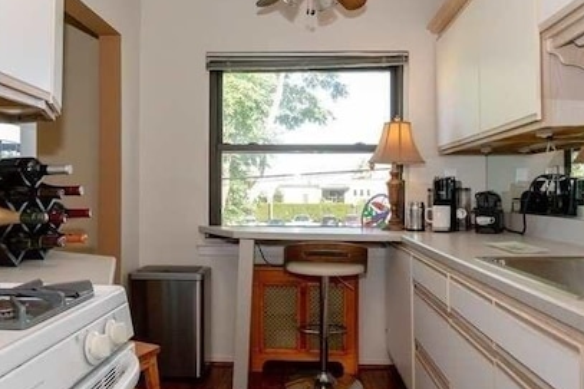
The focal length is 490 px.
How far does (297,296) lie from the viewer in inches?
120

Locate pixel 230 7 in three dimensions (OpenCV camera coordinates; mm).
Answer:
(-402, -1207, 3225)

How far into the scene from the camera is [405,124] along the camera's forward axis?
2.96m

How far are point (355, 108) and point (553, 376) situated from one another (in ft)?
8.12

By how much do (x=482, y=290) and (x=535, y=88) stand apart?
2.45ft

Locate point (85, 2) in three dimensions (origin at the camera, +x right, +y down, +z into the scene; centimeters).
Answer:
(-104, -97, 250)

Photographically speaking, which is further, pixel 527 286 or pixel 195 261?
pixel 195 261

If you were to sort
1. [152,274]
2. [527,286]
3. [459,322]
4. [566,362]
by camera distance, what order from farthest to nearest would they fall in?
[152,274] → [459,322] → [527,286] → [566,362]

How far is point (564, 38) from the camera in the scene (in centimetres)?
159

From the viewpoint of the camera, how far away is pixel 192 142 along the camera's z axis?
3.25 meters

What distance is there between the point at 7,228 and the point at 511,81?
182cm

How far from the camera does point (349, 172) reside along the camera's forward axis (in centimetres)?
328

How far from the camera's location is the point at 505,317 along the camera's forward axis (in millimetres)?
1253

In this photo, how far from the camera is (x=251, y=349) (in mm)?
3026

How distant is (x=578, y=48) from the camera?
1642 mm

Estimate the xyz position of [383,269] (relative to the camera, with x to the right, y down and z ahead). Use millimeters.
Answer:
(588, 481, 3143)

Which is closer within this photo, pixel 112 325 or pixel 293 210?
pixel 112 325

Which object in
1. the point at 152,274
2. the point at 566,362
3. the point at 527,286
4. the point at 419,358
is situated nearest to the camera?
the point at 566,362

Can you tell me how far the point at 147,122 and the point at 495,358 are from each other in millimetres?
2615

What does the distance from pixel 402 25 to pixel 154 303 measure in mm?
2313

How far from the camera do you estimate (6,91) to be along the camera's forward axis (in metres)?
1.24

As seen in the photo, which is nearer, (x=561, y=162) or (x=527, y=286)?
(x=527, y=286)

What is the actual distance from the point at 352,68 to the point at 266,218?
1.14m
